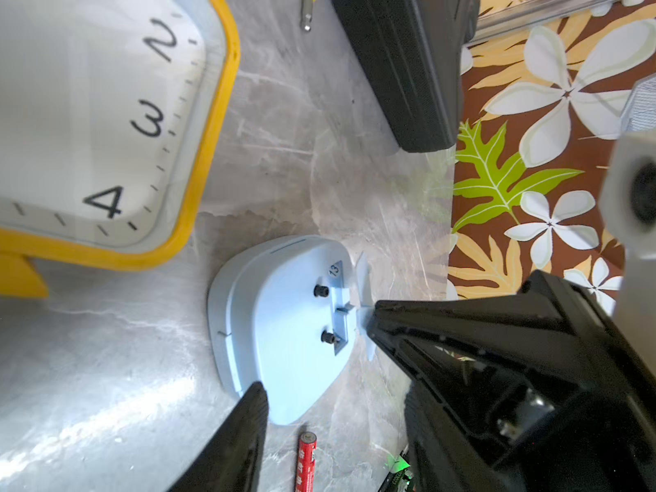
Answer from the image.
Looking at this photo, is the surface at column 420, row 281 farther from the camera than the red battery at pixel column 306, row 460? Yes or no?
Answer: yes
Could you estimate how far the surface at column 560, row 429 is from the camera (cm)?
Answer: about 10.0 cm
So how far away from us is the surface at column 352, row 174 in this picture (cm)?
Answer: about 25.7 cm
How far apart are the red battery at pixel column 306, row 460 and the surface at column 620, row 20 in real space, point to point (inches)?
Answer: about 31.3 in
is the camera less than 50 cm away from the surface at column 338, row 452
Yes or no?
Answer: yes
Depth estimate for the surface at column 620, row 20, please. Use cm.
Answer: about 46.9 cm
